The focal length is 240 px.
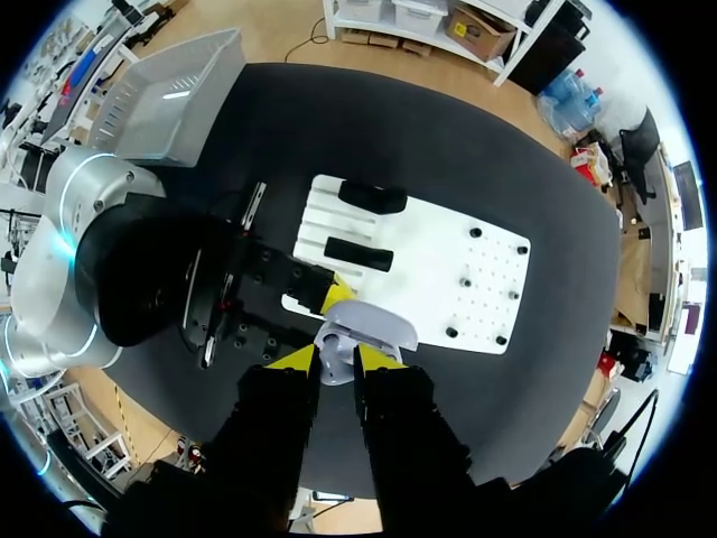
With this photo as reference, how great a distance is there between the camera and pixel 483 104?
100.9 centimetres

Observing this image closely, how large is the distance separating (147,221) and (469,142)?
0.343m

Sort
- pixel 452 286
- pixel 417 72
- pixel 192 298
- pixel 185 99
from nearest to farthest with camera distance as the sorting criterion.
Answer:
1. pixel 192 298
2. pixel 452 286
3. pixel 185 99
4. pixel 417 72

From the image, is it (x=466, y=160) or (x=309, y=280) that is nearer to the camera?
(x=309, y=280)

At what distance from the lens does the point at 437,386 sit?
25.5 cm

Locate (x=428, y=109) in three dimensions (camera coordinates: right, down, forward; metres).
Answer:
(0.114, -0.208, 0.260)

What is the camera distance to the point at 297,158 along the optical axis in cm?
26.4

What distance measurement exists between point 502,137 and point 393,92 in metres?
0.172

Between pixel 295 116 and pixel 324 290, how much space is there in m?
0.257

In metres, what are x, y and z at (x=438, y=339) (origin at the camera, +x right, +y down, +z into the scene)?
(0.109, 0.090, 0.251)

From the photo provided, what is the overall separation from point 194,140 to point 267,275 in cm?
25.9

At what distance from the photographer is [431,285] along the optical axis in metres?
0.252

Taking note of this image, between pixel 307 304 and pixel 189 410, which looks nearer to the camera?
pixel 307 304

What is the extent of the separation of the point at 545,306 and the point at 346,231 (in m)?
0.307

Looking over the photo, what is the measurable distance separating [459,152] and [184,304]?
0.328 metres

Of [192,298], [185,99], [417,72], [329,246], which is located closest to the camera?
[192,298]

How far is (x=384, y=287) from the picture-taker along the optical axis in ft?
0.829

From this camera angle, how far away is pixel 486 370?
253mm

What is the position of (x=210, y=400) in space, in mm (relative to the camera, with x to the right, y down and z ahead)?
(-198, 205, 263)

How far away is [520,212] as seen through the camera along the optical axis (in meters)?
0.254

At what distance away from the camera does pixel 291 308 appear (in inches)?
10.08

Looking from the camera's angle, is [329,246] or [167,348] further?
[167,348]

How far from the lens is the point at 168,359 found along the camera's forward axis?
0.872ft
